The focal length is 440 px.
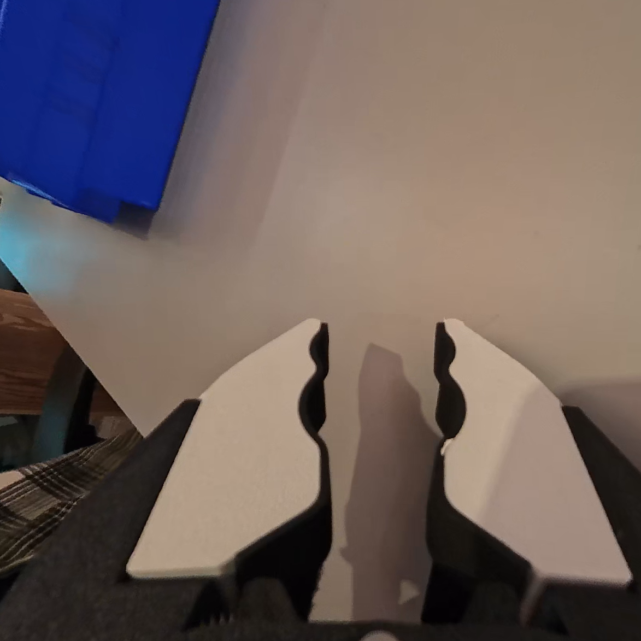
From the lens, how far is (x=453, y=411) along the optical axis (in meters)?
0.09

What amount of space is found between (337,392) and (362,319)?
0.03m

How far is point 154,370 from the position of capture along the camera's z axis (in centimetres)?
30.7

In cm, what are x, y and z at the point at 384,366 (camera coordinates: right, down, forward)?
(2.7, 1.9, 17.1)

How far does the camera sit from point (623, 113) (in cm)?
12.5

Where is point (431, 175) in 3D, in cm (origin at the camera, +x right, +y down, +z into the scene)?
(4.6, -5.6, 17.3)

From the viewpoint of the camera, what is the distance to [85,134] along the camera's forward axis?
30.3 centimetres

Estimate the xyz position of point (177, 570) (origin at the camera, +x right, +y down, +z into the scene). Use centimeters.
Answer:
(-1.9, 3.5, 6.2)

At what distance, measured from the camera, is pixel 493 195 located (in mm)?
151

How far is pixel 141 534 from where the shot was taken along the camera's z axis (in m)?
0.07

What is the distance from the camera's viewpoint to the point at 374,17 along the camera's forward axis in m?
0.22

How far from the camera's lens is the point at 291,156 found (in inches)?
9.55

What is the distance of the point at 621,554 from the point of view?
56 mm
